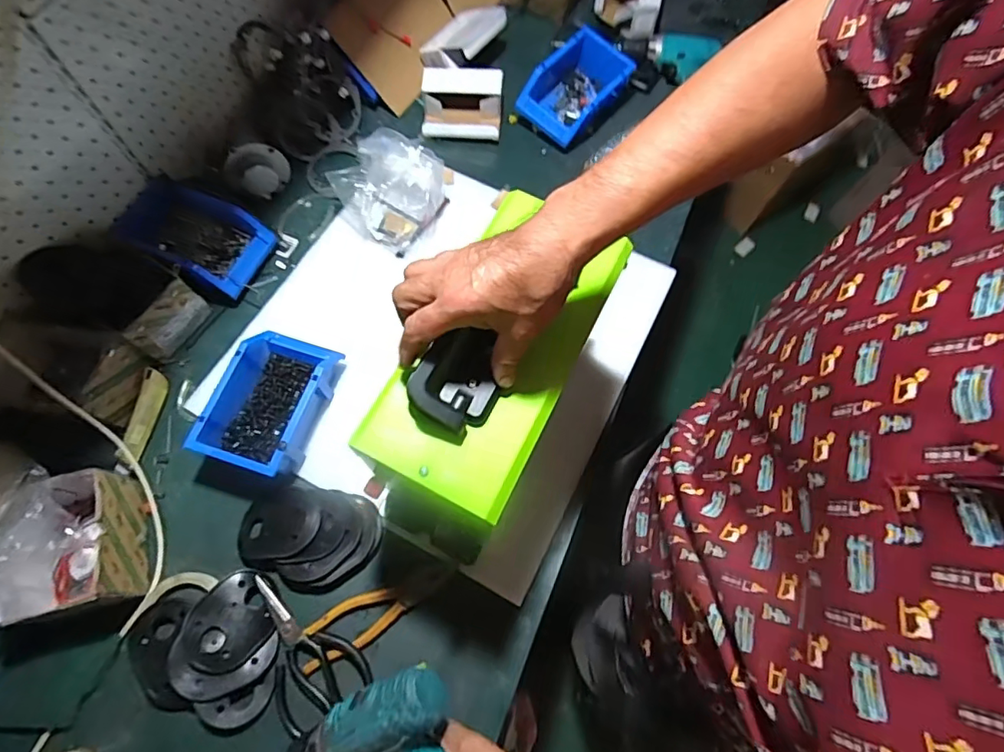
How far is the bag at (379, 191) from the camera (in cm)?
81.0
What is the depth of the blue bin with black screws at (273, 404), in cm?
67.7
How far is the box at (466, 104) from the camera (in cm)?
91.2
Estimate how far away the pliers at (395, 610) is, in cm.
62.2
